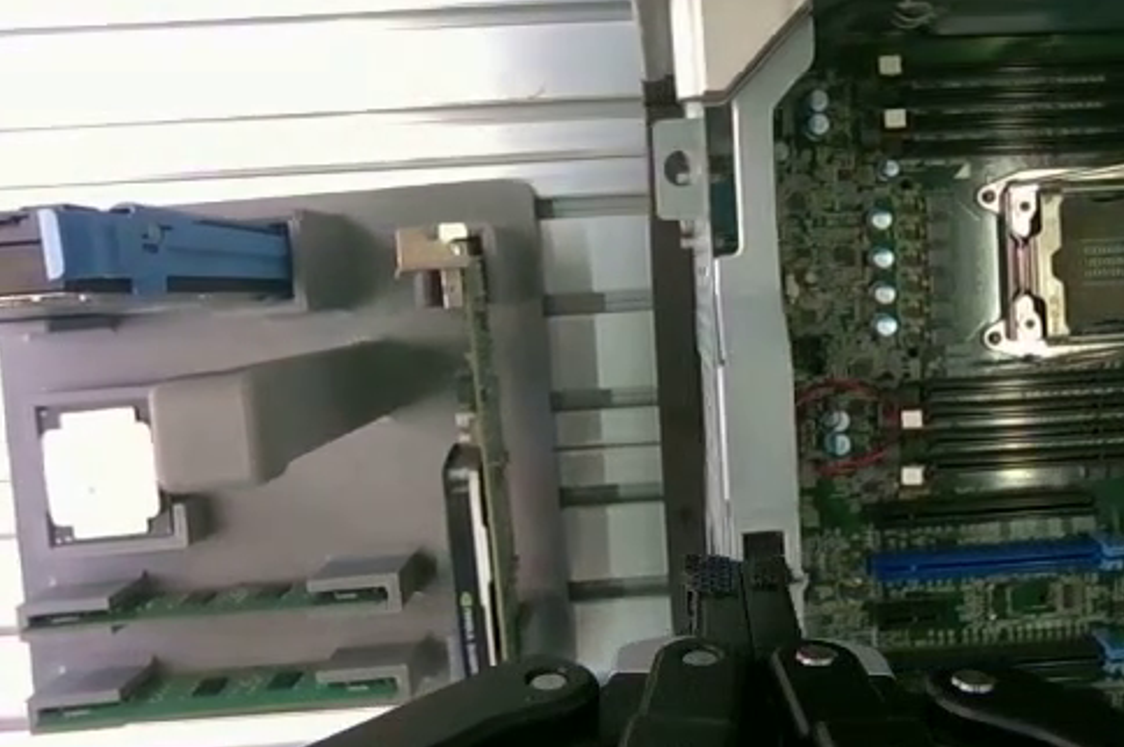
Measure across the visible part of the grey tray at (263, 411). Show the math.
Real span: about 21.7 cm
Edges: (14, 469), (551, 423)
Span in pixels = sqrt((551 - 14)^2 + (469 - 423)^2) = 539 px
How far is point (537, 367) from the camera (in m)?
0.373
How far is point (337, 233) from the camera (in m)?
0.360
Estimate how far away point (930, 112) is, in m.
0.356
